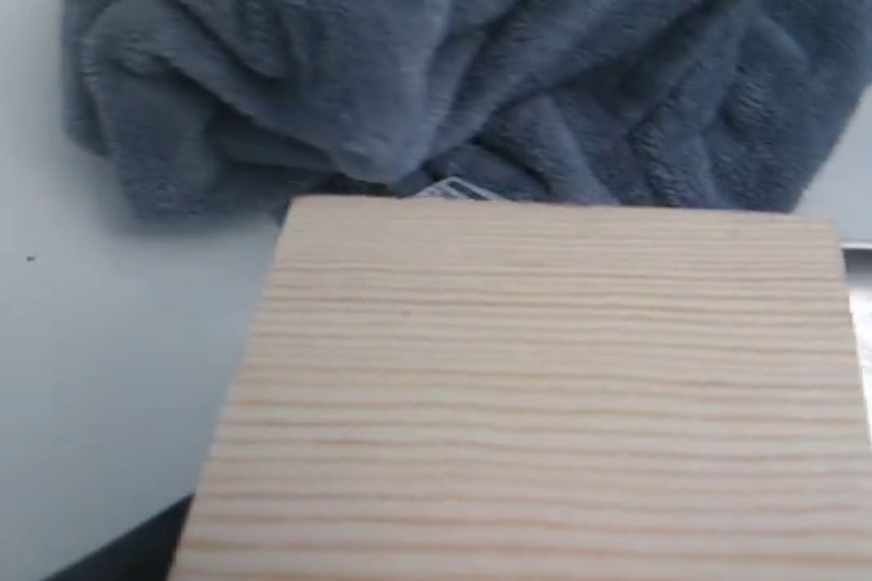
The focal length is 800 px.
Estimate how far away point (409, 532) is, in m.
0.077
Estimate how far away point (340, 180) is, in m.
0.295
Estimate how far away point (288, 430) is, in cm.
8.5
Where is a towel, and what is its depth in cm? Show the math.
Position in the image: (226, 106)
Edge pixels: (67, 110), (853, 110)
Size in the image = 853 - 67 = 786 px
Physical size ~ 29.4 cm
Distance = focal length * physical size / size in the image = 800 * 29.4 / 786 = 29.9 cm
